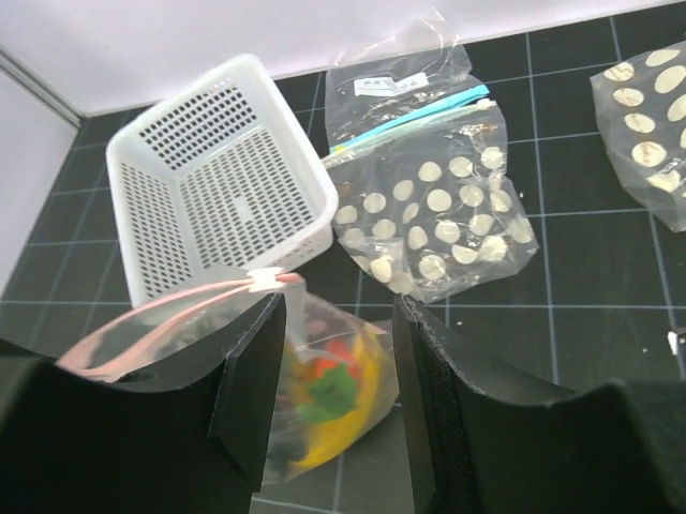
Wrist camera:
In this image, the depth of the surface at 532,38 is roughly 58.5 centimetres.
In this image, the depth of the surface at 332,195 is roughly 44.7 centimetres.
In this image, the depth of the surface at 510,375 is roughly 8.4 centimetres.
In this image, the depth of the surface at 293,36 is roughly 67.4 centimetres.
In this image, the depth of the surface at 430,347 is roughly 9.8 centimetres.
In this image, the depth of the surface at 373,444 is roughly 42.7 centimetres.
